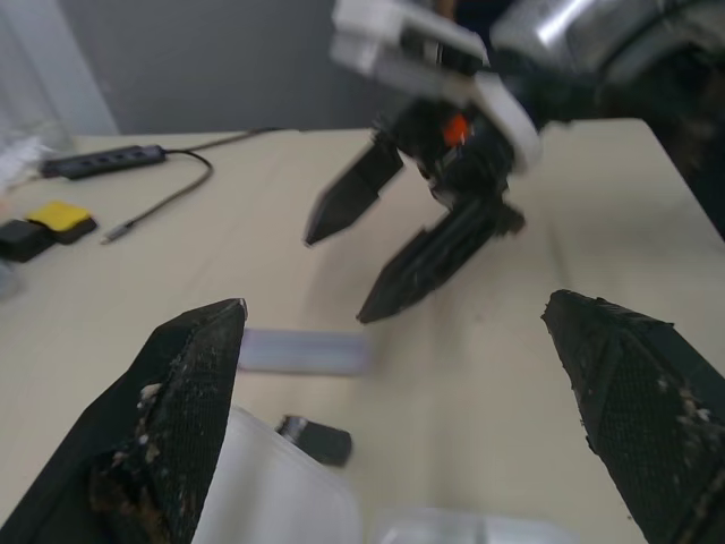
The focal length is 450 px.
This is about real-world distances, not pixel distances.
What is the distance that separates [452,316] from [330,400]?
0.10 metres

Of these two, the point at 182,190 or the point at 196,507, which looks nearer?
the point at 196,507

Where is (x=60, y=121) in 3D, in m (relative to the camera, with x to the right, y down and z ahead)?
(-0.403, -0.203, 0.589)

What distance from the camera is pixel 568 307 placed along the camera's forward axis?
0.09m

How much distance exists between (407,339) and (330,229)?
0.08 m

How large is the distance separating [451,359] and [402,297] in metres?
0.09

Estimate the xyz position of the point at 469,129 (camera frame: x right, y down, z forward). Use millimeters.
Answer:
(46, -62, 191)

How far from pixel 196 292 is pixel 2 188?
382 mm

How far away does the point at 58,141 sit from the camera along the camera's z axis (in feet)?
1.93

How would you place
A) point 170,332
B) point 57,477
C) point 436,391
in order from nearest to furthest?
point 57,477 → point 170,332 → point 436,391

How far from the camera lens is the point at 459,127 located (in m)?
0.20

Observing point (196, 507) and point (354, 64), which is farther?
point (354, 64)

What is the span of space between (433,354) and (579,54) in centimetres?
17.3

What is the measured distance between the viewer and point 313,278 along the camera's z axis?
339 millimetres

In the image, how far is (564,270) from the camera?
1.039 ft

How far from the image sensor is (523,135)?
186 mm

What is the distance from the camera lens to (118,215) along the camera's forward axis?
1.519 feet

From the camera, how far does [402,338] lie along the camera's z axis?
0.28 metres

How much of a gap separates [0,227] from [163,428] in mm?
494

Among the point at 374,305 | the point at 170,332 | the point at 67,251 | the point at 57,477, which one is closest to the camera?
the point at 57,477

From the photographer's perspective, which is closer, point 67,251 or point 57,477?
point 57,477

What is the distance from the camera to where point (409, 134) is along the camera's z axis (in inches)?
8.65

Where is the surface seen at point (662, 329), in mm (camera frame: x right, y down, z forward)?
(51, 9, 75)
